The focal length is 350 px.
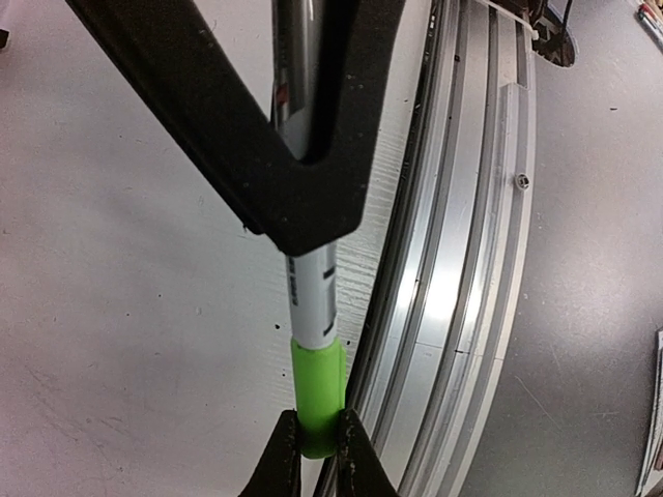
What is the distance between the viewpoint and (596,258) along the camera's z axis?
0.23 m

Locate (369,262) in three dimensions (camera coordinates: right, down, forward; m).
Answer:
(0.028, 0.012, 0.207)

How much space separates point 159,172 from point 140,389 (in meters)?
0.13

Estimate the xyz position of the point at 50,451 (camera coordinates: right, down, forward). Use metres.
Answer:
(-0.179, 0.138, 0.154)

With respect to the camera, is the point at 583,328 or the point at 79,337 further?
the point at 583,328

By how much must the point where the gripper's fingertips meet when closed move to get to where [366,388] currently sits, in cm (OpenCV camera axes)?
(2.5, 3.3, 9.8)

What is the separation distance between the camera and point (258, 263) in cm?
19.4

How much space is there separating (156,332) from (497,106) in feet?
0.89

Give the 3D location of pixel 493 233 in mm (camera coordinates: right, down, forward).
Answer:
(111, -6, 211)

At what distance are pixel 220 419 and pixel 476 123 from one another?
251 mm

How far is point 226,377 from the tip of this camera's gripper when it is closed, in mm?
108

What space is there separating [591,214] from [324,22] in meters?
0.29

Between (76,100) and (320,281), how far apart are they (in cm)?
22.4

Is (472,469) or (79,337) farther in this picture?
(472,469)

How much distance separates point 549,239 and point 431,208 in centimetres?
10.3

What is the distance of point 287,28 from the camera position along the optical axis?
4.9 cm

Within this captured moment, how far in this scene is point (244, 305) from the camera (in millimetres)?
190

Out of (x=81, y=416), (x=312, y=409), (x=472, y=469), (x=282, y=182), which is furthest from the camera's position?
(x=472, y=469)

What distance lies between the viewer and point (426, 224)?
20.5 cm

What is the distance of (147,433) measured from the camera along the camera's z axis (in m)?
0.17

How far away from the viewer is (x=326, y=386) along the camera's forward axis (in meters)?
0.08

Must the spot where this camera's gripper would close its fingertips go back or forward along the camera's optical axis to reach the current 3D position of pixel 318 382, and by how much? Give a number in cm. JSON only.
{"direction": "back", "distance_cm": 1.8}

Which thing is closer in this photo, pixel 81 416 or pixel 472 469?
pixel 81 416

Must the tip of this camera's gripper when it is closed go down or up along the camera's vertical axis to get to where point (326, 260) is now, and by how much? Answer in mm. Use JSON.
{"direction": "up", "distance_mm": 49}

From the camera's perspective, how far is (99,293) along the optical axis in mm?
175

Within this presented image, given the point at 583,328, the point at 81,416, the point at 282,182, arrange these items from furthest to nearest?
the point at 583,328
the point at 81,416
the point at 282,182

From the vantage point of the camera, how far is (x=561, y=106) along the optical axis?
0.24 m
